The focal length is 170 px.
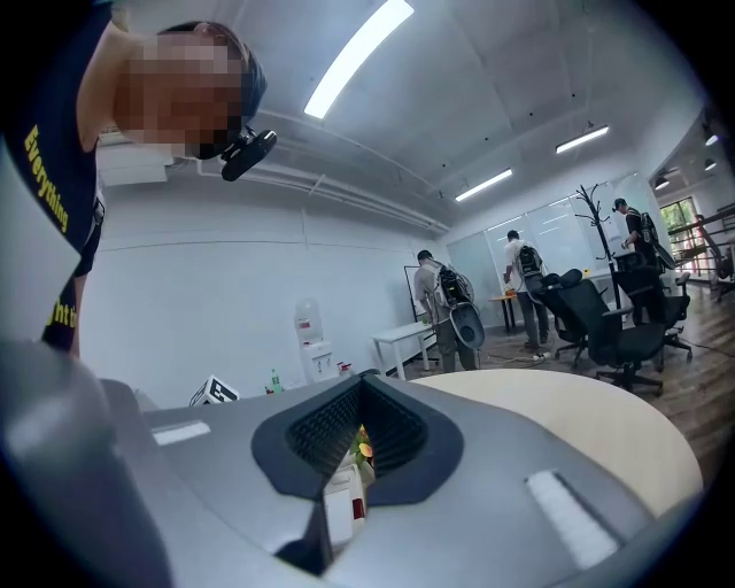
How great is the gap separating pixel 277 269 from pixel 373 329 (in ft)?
5.239

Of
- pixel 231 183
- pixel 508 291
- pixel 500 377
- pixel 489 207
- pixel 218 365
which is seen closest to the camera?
pixel 500 377

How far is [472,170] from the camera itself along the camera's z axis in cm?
308.3

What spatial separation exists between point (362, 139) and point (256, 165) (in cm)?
178.2

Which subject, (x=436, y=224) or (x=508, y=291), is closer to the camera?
(x=508, y=291)

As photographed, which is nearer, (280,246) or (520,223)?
(280,246)

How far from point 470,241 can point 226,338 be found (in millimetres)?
5105

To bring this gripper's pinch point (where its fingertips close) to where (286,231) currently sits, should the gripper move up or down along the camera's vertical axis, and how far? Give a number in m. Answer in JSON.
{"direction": "up", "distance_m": 0.833}

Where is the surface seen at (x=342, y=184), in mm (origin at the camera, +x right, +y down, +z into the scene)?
(-309, -1389, 2043)

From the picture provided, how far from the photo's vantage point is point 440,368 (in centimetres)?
239.1

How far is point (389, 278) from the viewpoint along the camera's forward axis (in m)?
3.086

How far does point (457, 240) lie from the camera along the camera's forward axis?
13.918 feet

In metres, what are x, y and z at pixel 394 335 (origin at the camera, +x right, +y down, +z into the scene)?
(0.321, 0.518, 1.953)

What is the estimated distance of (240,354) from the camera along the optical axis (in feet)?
4.928

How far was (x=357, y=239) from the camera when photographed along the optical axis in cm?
281.4

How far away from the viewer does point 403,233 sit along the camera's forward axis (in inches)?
145.51

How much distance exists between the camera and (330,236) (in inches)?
98.09

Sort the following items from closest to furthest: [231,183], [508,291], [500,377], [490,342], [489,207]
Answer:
[500,377]
[231,183]
[490,342]
[508,291]
[489,207]

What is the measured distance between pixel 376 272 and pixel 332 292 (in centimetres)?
90.7

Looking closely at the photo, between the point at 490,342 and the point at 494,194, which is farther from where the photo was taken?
the point at 494,194

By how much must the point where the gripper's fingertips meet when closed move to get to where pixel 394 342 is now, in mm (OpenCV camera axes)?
(301, 494, 1671)

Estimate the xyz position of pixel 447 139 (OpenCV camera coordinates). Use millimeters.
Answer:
(1479, -2779, 2411)

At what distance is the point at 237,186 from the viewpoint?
1.745 m

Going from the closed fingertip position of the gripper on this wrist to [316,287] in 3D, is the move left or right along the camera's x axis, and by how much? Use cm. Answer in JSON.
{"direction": "left", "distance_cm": 64.2}

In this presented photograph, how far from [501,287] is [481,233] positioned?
140.1cm

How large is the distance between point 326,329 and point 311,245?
45.08 inches

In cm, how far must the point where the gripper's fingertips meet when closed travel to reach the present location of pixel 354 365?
237.8
